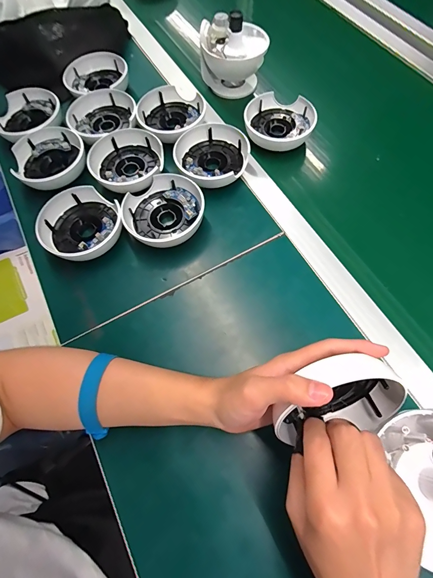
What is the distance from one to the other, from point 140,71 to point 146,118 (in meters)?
0.23

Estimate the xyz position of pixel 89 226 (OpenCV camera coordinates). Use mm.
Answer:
(-194, -95, 469)

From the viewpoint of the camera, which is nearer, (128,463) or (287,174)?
(128,463)

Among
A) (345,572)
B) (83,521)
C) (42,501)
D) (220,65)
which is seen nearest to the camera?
(345,572)

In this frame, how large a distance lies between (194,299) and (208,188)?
0.18 metres

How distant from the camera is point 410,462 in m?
0.28

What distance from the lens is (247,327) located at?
0.40 m

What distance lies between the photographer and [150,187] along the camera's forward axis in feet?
1.56

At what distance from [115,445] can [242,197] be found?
0.38 meters

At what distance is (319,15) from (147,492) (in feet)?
4.53

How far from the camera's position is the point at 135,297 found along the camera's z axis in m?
0.42

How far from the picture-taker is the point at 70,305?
41.7 centimetres

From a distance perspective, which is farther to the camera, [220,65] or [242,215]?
[220,65]

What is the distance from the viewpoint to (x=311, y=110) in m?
0.52

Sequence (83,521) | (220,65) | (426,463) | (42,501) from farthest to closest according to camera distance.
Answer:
(220,65) > (42,501) > (83,521) > (426,463)

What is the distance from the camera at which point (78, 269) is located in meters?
0.44

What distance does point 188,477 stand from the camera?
1.076 feet

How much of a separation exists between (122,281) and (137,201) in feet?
0.42

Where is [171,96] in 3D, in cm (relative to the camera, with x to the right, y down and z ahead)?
(-8.1, -34.9, 55.6)

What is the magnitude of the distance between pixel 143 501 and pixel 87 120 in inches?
23.04

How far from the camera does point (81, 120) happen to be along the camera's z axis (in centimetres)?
53.7

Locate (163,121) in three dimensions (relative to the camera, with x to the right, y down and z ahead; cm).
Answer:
(-9.4, -29.7, 54.4)

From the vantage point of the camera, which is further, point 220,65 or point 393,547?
point 220,65
